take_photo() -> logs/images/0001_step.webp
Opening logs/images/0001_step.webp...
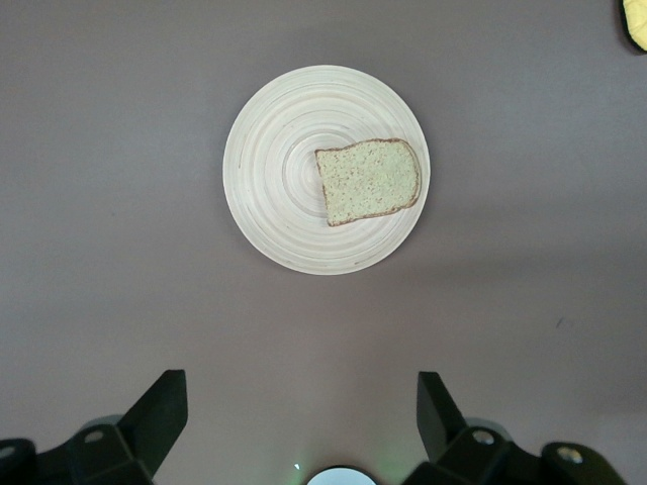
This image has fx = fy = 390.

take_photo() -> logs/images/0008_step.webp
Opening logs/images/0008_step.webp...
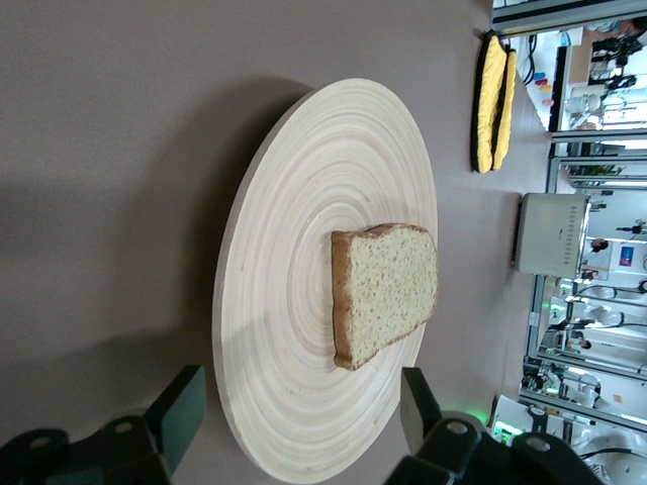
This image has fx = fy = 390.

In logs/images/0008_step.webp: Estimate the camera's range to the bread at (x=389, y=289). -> About 14.2 in.
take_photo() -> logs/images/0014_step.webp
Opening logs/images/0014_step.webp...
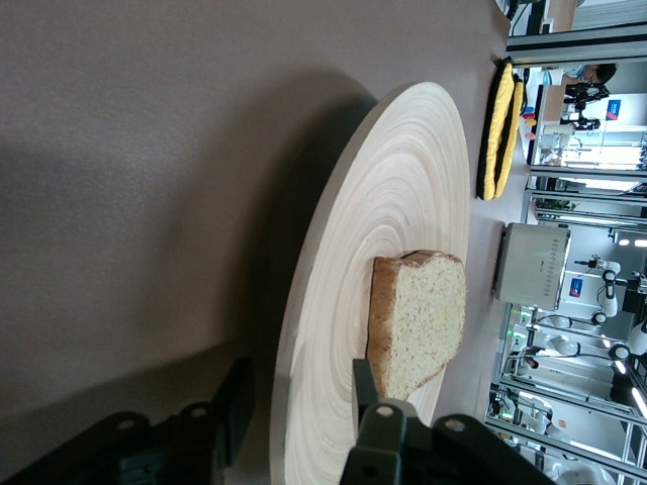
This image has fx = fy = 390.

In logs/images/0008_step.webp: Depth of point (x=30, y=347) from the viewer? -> About 6.3 in.
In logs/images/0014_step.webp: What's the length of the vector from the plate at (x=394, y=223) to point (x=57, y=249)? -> About 8.8 in.
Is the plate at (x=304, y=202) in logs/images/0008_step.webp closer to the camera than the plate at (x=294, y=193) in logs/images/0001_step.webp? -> Yes.
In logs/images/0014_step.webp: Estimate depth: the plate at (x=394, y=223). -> About 11.5 in.
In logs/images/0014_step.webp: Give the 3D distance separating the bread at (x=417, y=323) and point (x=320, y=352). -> About 4.7 in.
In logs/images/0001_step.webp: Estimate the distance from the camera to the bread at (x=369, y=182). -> About 22.6 in.
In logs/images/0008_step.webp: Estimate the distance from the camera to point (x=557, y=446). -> About 3.9 in.
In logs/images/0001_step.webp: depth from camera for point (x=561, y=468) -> About 3.6 in.
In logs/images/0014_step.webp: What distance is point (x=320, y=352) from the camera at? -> About 8.4 in.
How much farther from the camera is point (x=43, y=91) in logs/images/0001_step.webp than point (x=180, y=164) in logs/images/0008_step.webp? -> 15.4 in.
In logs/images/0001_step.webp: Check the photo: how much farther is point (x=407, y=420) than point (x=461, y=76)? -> About 4.3 in.
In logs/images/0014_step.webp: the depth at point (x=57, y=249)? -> About 4.2 in.
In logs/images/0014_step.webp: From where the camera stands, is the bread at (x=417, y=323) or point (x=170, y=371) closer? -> Point (x=170, y=371).
